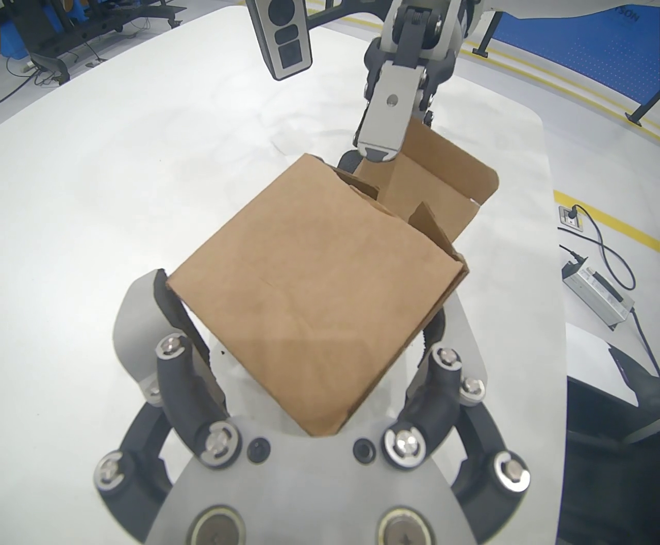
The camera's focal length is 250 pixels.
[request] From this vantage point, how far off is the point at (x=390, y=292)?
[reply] 96 millimetres
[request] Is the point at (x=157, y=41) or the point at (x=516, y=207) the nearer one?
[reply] The point at (x=516, y=207)
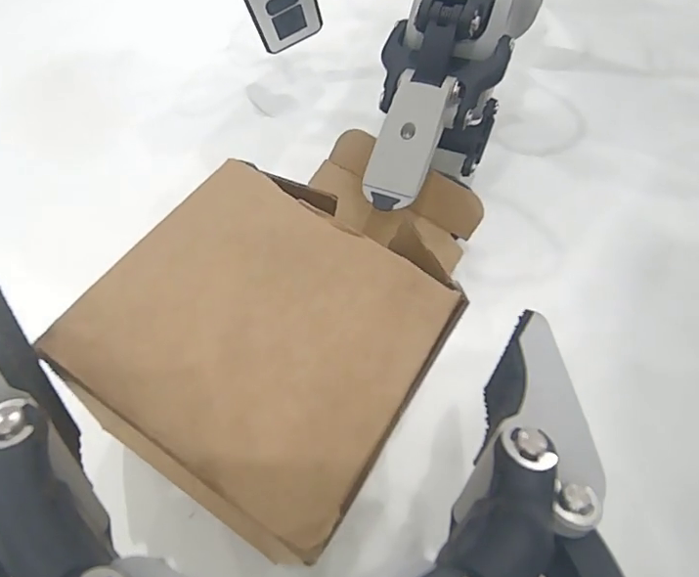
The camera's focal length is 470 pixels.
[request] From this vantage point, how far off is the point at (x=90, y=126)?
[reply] 259 millimetres
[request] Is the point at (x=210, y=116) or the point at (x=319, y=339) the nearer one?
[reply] The point at (x=319, y=339)
